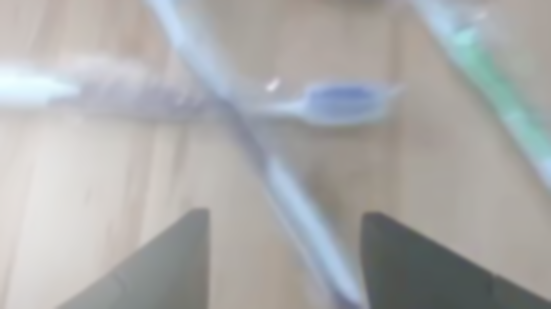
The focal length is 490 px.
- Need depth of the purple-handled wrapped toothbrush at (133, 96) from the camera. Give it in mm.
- 195 mm
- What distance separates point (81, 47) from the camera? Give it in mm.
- 199 mm
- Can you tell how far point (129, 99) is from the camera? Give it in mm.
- 194 mm
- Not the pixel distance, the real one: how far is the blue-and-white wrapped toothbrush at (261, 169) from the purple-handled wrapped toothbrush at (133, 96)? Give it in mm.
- 60 mm
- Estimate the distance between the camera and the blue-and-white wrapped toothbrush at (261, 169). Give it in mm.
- 194 mm
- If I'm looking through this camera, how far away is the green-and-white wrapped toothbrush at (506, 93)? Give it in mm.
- 213 mm
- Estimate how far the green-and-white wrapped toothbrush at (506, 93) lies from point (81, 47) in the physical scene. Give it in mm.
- 179 mm
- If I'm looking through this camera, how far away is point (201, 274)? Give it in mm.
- 95 mm
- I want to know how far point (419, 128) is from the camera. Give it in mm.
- 206 mm
